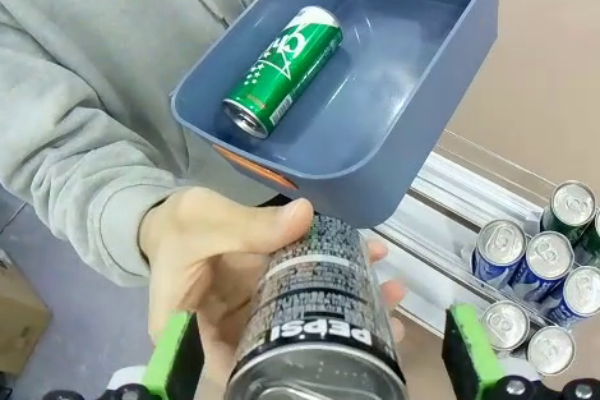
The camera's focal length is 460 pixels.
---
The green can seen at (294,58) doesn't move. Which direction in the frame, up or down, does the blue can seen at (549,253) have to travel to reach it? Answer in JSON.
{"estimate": "up"}
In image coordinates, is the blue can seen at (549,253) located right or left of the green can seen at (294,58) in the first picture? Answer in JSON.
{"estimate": "right"}
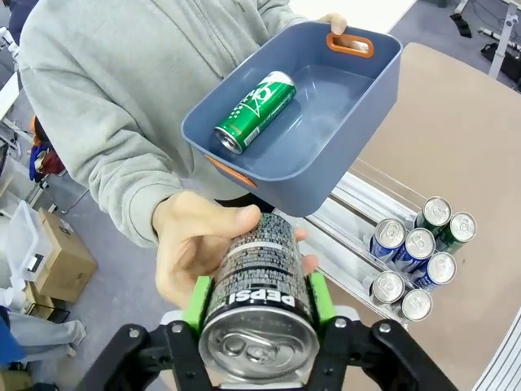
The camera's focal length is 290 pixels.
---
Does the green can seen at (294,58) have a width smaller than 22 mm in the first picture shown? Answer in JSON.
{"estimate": false}
